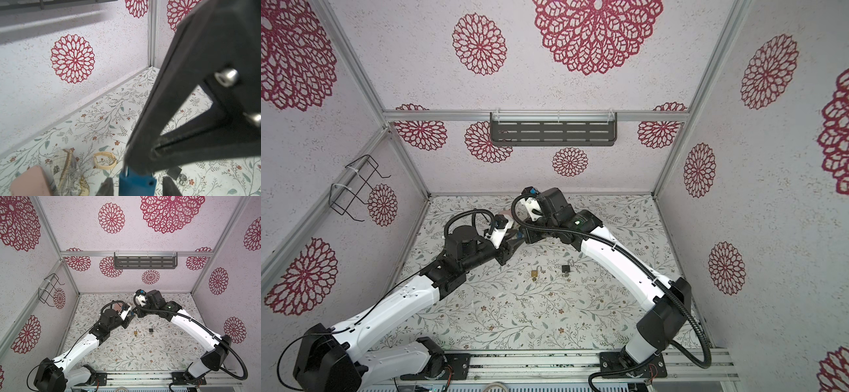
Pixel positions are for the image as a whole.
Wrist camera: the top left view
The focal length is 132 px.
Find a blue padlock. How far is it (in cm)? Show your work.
Pixel: (135, 191)
Opposite edges: (119, 186), (154, 195)
Apparent size = sqrt((154 - 119)**2 + (195 - 186)**2) = 36 px
Real size ~ 2.4 cm
Distance = focal length * real size / apparent size = 132 * 2.4 / 36 = 8.8 cm
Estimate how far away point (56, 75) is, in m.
0.489
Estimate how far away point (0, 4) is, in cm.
26.6
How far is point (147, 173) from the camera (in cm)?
7.8
